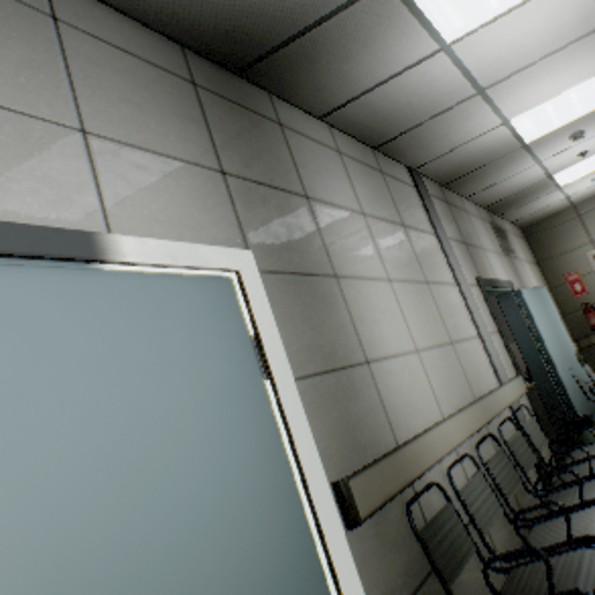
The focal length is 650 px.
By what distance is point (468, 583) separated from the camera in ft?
11.5

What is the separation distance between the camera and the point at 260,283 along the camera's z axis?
2.83 meters

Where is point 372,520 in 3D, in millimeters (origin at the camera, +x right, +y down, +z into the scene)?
(335, 912, 2931)

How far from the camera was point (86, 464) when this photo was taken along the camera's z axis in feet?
5.90

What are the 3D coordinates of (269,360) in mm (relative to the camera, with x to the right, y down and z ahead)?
(-98, 225, 2664)

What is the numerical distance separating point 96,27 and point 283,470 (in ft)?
6.09

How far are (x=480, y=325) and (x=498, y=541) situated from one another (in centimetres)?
206

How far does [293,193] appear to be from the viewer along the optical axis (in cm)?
354

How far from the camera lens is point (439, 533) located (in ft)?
10.6

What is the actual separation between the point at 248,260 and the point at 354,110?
6.69ft

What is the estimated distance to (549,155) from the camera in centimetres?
723

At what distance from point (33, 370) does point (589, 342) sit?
1063cm

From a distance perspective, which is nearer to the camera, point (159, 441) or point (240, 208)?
point (159, 441)

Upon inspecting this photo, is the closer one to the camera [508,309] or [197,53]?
[197,53]

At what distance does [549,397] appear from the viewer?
772 cm

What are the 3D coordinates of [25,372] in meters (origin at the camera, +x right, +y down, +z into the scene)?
(-0.66, 0.17, 1.74)

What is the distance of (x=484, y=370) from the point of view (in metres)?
5.37

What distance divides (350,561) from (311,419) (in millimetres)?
534

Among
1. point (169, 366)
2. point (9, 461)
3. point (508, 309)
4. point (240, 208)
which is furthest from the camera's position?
point (508, 309)

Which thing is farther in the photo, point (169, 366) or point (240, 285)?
point (240, 285)

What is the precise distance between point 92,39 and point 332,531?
2085 mm

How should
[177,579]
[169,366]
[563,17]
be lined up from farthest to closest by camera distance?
[563,17] → [169,366] → [177,579]
